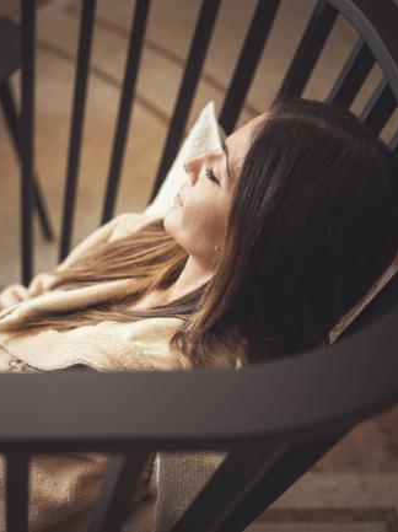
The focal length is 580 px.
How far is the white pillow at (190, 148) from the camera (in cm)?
76.7
